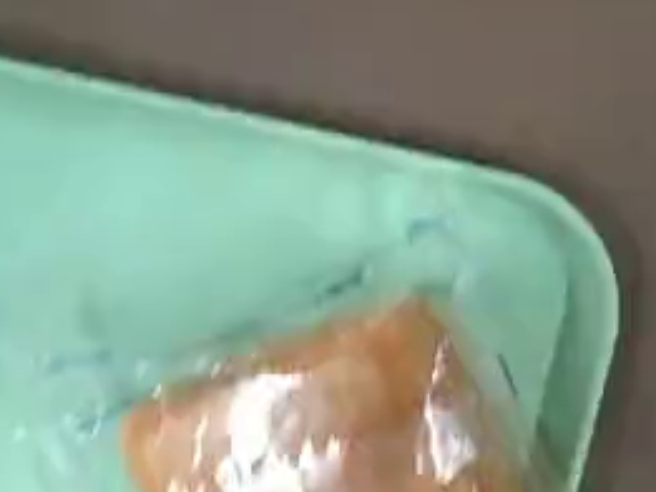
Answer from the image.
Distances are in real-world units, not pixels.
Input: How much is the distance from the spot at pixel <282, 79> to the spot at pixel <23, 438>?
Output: Estimated: 11.7 centimeters.
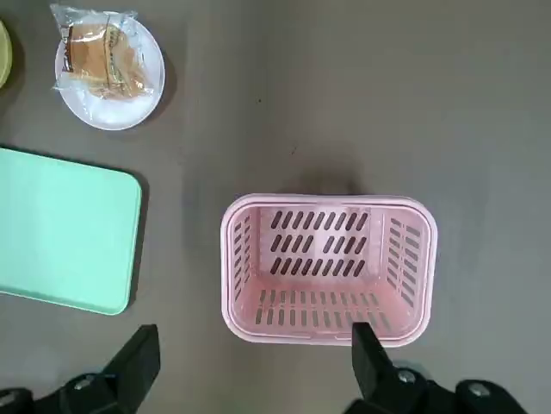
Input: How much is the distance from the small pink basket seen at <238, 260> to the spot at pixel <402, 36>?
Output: Estimated: 43.1 centimeters.
